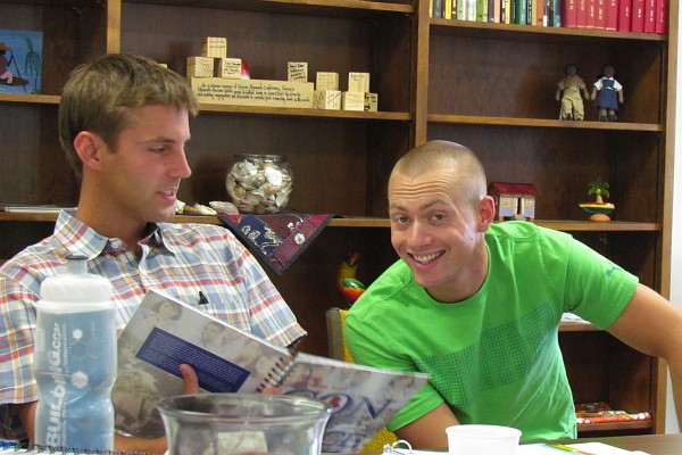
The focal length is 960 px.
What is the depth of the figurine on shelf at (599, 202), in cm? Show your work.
Endpoints: (598, 177), (598, 222)
Physical size ≈ 17.2 cm
Size in the image = 222 − 177 = 45 px
Distance = focal length × physical size ÷ size in the image = 960 × 17.2 ÷ 45 = 366.9 cm
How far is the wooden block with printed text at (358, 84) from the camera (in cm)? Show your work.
Endpoints: (347, 82), (369, 82)
Physical size ≈ 7.7 cm
Size in the image = 369 − 347 = 22 px
Distance = focal length × physical size ÷ size in the image = 960 × 7.7 ÷ 22 = 336.0 cm
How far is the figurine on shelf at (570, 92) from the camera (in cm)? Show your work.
Endpoints: (572, 63), (572, 120)
Physical size ≈ 21.5 cm
Size in the image = 120 − 63 = 57 px
Distance = focal length × physical size ÷ size in the image = 960 × 21.5 ÷ 57 = 362.1 cm
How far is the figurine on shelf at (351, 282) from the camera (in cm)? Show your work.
Endpoints: (347, 255), (355, 301)
Physical size ≈ 16.7 cm
Size in the image = √((355 − 347)² + (301 − 255)²) = 47 px
Distance = focal length × physical size ÷ size in the image = 960 × 16.7 ÷ 47 = 341.1 cm
